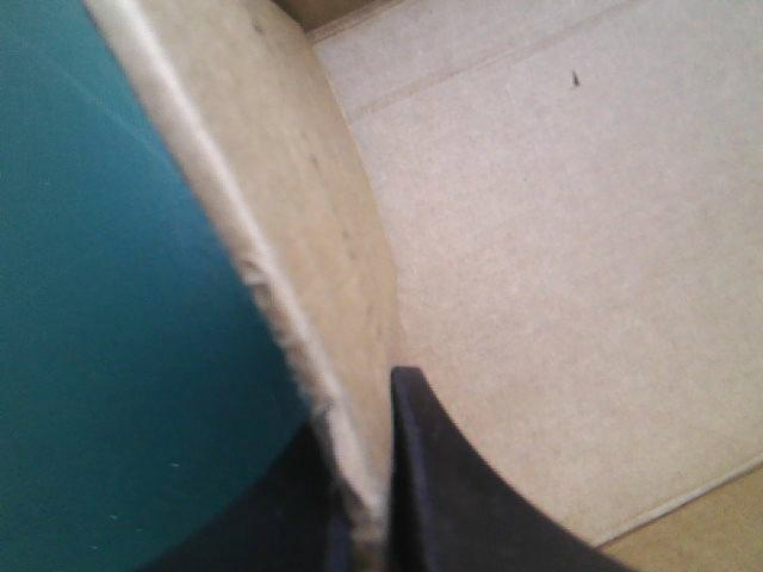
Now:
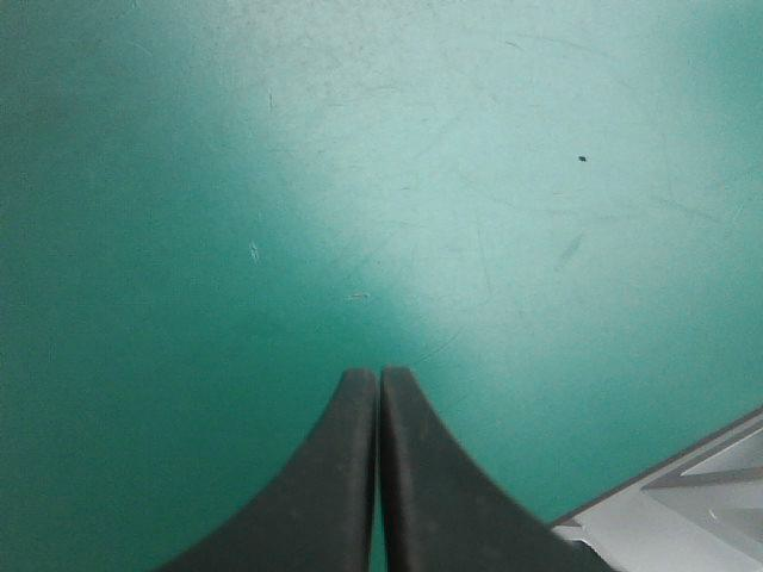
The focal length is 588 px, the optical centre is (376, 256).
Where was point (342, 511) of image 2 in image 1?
on the gripper
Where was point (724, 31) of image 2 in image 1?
out of view
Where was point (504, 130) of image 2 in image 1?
out of view
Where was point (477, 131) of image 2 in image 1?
out of view
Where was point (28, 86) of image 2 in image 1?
out of view
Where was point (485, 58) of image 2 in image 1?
out of view
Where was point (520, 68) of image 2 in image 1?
out of view
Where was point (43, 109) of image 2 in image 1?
out of view
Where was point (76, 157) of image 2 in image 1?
out of view
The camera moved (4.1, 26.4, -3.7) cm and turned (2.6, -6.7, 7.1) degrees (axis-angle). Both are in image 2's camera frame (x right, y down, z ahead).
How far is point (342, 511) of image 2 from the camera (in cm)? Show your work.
Same point in image 1: it moves with the camera, so can't triangulate
Depth by eye ≈ 6.9 cm
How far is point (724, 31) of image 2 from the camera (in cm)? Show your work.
Same point in image 1: out of view, so can't triangulate
Depth by eye ≈ 26.6 cm
